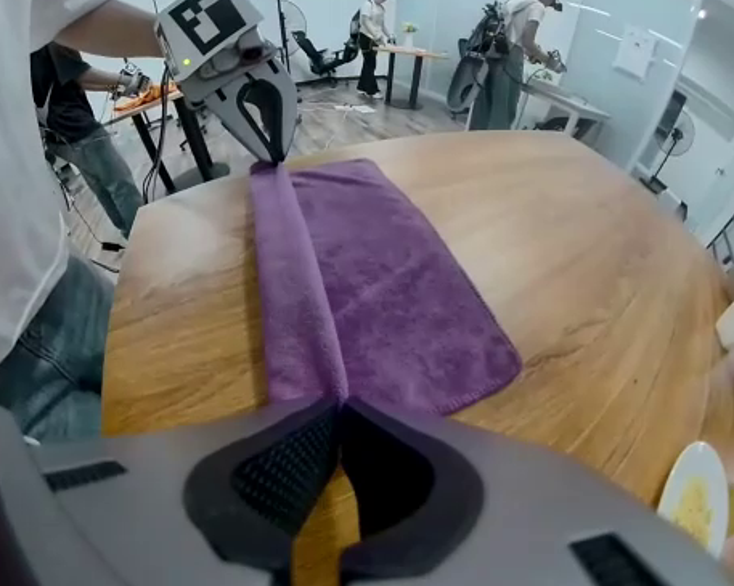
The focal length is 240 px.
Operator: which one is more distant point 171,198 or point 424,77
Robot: point 424,77
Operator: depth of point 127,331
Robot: 14.4 cm
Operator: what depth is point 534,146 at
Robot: 39.4 cm
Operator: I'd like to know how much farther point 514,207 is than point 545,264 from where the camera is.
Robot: 4.9 cm
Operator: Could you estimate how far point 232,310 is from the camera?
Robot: 16.3 cm
